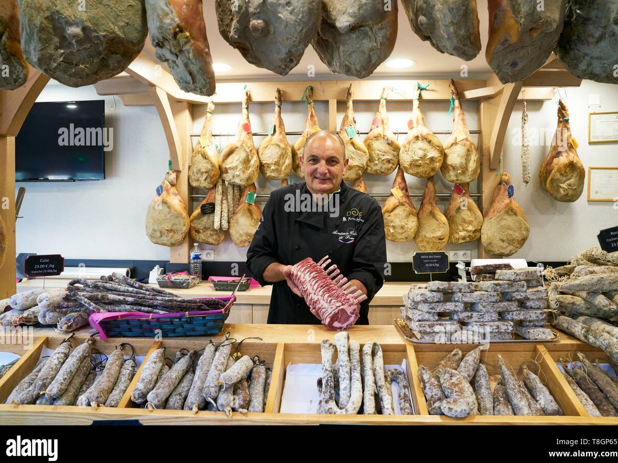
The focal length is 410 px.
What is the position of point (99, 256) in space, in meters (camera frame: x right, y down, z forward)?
(-2.88, 0.34, 5.73)

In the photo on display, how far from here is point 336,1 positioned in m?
1.05

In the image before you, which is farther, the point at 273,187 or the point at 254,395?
the point at 273,187

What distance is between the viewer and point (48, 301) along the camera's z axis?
91.1 inches

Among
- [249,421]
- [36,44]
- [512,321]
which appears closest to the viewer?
[36,44]

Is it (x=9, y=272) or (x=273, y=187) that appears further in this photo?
(x=273, y=187)

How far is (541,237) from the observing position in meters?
5.31

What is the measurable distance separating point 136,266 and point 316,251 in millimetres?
3554

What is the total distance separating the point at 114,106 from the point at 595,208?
21.0ft

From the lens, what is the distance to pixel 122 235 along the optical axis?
5.69 meters

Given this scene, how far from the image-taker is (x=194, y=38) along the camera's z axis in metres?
1.01

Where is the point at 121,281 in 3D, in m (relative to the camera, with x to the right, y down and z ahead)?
(-1.16, 0.31, 2.56)

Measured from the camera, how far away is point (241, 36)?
105cm

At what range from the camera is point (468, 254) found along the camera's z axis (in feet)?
17.8

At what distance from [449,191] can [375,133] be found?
1304 millimetres

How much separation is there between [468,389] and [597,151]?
15.9ft

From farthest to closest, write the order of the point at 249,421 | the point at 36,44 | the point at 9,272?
1. the point at 9,272
2. the point at 249,421
3. the point at 36,44

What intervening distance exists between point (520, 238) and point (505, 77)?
4239 millimetres

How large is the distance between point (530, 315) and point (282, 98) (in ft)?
13.5

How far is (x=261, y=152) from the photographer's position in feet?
16.5

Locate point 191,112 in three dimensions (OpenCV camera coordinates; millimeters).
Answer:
(-1572, -1590, 5539)

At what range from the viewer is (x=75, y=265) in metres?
5.67

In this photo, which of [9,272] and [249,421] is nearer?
[249,421]
